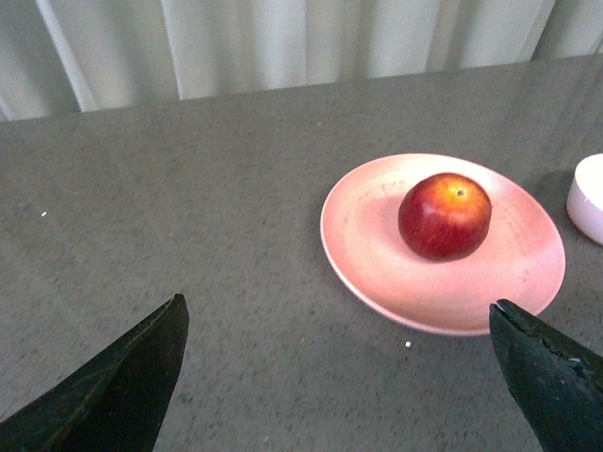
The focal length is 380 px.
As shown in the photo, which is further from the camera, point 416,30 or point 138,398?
point 416,30

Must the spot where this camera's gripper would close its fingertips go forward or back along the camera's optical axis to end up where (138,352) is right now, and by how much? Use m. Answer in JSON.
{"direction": "back", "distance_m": 0.025}

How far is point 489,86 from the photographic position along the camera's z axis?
1.991 feet

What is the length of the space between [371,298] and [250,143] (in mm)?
297

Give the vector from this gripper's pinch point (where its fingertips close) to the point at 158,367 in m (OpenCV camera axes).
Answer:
(-0.041, 0.009, -0.018)

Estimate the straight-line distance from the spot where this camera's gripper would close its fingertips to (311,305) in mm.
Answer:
241

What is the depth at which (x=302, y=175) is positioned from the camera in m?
0.464

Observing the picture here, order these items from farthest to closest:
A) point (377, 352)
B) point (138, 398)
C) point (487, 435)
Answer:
point (377, 352) → point (487, 435) → point (138, 398)

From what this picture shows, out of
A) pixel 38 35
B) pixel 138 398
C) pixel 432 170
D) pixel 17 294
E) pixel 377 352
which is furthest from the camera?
pixel 38 35

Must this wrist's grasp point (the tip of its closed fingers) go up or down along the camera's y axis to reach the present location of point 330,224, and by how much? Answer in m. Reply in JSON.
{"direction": "up", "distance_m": 0.028}

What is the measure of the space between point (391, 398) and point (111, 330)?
0.792 ft

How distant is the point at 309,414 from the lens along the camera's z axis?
27.5 centimetres

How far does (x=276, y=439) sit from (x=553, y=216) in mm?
366

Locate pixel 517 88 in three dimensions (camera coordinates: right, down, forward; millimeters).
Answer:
(348, -229, 597)

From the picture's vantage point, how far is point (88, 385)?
0.067 m

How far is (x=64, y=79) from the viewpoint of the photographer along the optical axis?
0.576 meters

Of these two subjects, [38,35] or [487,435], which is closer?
[487,435]

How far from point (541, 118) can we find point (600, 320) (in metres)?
0.336

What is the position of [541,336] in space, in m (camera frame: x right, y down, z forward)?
(0.053, 0.023, 0.082)

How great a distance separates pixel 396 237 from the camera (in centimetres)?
38.6

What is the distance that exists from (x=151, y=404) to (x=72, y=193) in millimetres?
459

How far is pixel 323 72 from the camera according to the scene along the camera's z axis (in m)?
0.619

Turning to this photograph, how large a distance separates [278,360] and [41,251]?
0.931 ft

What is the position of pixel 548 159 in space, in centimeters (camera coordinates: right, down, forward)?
(31.6, -9.2, 47.4)

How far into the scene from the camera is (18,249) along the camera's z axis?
0.398 meters

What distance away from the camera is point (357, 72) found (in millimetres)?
647

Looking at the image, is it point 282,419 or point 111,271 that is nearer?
point 282,419
